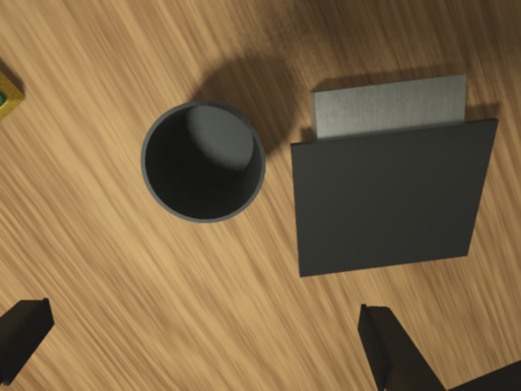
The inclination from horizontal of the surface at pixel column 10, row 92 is 90°.
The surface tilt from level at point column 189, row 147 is 0°.
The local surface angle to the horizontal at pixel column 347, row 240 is 13°.
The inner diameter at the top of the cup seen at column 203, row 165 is 6 centimeters.
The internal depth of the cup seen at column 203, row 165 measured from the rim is 7 centimeters.
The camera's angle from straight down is 18°.
